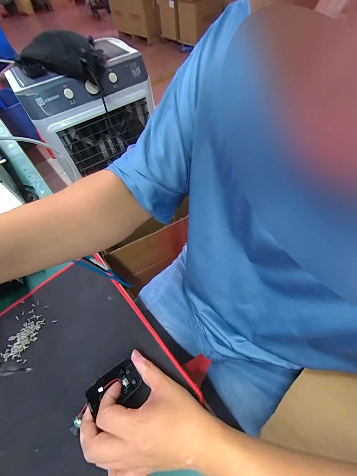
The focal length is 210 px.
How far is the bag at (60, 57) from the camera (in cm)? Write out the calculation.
Edges: (14, 59), (104, 68)
True size ≈ 26.3 cm
Apparent size = √((104 − 14)² + (68 − 59)²) = 90 px
Depth = focal length × true size ÷ apparent size = 210 × 26.3 ÷ 90 = 61.4 cm
